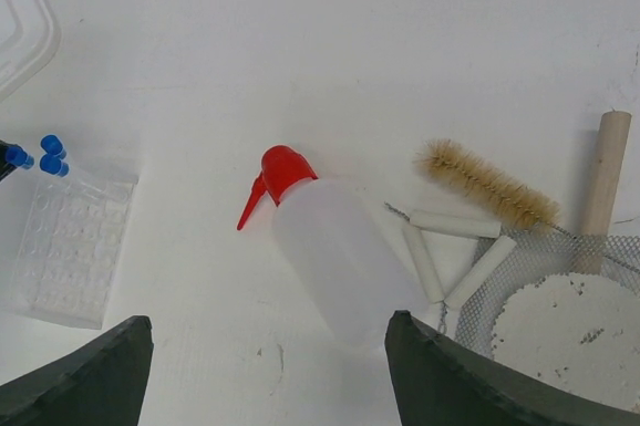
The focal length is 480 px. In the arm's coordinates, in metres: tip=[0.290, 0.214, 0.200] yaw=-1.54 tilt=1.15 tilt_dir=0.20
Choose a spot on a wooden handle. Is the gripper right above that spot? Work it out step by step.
Wooden handle: at (602, 163)
Spot straight below the gripper: (367, 355)
Error right in the image ≈ 0.142 m
Error up in the image ≈ 0.103 m
Image right, in the arm's axes = (cos(yaw), sin(yaw)) = (cos(-1.54), sin(-1.54)) = (0.031, -1.000)
Image up, in the arm's axes = (-sin(yaw), cos(yaw)) = (1.000, 0.031)
Move = error right × image right + error up × image up = 0.142 × (0.031, -1.000) + 0.103 × (1.000, 0.031) = (0.107, -0.139) m
Goal = tip + move = (0.290, 0.214) + (0.107, -0.139) = (0.397, 0.075) m
Distance to move = √(0.107² + (-0.139)²) = 0.175 m
Lined up (within 0.02 m)? 0.175 ≥ 0.02, so no
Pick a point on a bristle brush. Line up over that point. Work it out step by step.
Bristle brush: at (485, 186)
Spot straight below the gripper: (367, 355)
Error right in the image ≈ 0.081 m
Error up in the image ≈ 0.103 m
Image right, in the arm's axes = (cos(yaw), sin(yaw)) = (cos(-1.54), sin(-1.54)) = (0.031, -1.000)
Image up, in the arm's axes = (-sin(yaw), cos(yaw)) = (1.000, 0.031)
Move = error right × image right + error up × image up = 0.081 × (0.031, -1.000) + 0.103 × (1.000, 0.031) = (0.106, -0.078) m
Goal = tip + move = (0.290, 0.214) + (0.106, -0.078) = (0.396, 0.136) m
Distance to move = √(0.106² + (-0.078)²) = 0.132 m
Lined up before moving (within 0.02 m)? 0.132 ≥ 0.02, so no
